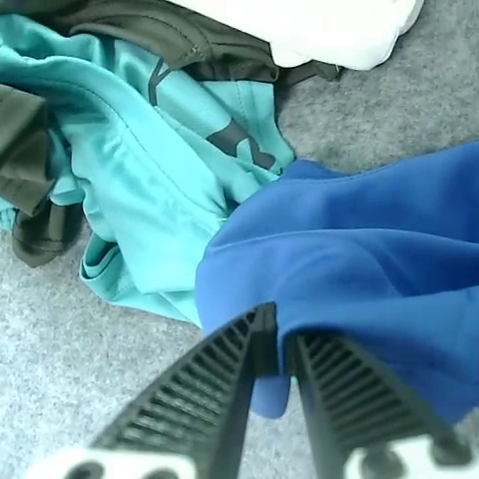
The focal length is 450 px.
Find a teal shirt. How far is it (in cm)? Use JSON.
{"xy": [161, 150], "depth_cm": 20.8}
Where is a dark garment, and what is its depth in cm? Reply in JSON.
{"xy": [45, 227], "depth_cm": 25.8}
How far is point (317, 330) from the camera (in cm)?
11.8
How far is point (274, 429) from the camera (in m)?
0.24
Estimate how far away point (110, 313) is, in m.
0.27
